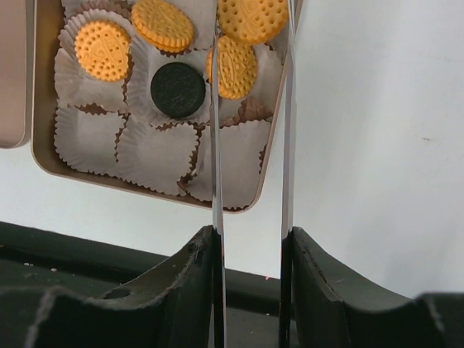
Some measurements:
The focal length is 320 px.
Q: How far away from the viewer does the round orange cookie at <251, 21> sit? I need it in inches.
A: Somewhere near 7.3 in.
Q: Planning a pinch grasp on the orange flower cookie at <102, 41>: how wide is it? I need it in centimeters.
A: I'd put it at 4.2 cm.
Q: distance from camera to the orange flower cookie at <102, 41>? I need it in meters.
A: Maybe 0.264 m.
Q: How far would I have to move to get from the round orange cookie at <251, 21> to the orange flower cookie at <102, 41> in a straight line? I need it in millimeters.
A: About 149 mm apart.
